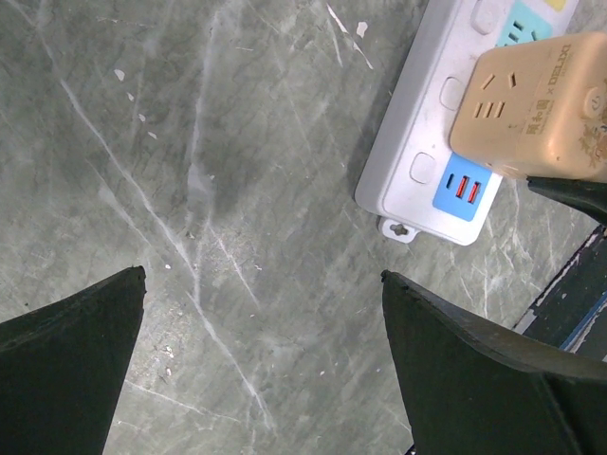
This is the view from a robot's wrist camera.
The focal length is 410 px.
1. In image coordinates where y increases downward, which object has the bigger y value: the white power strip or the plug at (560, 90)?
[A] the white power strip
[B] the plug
[A] the white power strip
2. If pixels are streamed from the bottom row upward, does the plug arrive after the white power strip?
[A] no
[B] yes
[B] yes
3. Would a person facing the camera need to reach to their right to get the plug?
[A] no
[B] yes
[A] no
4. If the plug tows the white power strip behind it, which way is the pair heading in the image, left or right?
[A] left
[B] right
[B] right
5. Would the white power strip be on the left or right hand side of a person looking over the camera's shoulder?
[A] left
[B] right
[B] right
